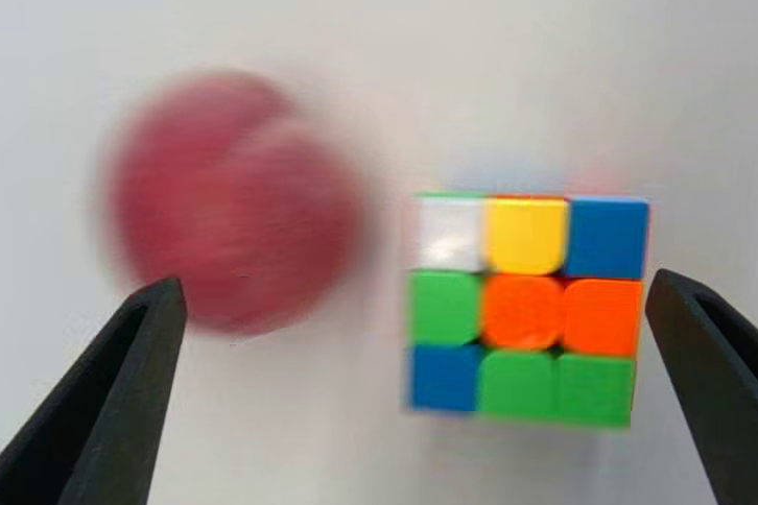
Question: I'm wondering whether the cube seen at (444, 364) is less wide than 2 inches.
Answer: Yes.

